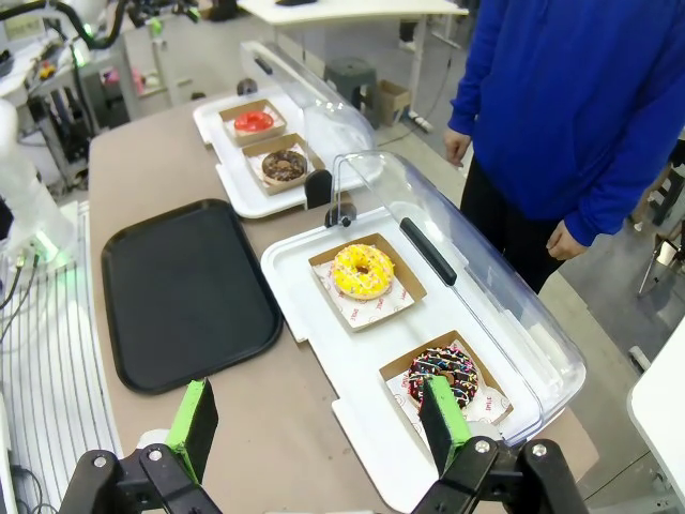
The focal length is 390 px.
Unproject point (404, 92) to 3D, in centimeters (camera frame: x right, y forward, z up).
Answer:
(38.0, 223.8, 107.3)

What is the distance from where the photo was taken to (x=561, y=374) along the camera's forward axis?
1.376 ft

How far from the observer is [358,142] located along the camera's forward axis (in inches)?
24.00

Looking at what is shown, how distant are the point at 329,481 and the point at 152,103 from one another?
2.157 metres

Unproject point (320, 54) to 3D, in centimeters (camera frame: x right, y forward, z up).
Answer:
(-17.5, 270.0, 163.1)

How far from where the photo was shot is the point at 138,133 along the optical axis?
34.87 inches

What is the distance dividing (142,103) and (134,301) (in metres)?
1.794

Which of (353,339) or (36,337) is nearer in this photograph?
(353,339)

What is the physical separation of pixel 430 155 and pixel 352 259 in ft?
5.727

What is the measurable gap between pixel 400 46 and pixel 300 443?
328.9 centimetres

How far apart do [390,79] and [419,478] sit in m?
2.693

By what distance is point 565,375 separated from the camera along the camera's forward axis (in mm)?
414

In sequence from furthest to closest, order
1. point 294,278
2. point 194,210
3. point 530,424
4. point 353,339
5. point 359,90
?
point 359,90
point 194,210
point 294,278
point 353,339
point 530,424

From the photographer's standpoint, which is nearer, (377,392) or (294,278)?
(377,392)

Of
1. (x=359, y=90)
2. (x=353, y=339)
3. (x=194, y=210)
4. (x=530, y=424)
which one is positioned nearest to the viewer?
(x=530, y=424)

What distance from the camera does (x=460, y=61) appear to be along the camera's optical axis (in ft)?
9.914

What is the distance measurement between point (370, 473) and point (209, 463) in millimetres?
204

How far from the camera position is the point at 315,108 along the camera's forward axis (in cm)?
60.0

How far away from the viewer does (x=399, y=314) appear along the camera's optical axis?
570mm

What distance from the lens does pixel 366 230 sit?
66.2cm

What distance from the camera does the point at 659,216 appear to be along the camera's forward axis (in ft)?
5.990

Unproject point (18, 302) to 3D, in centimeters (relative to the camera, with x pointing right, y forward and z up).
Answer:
(-76.1, 67.8, -8.9)

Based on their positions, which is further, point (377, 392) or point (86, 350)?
point (86, 350)
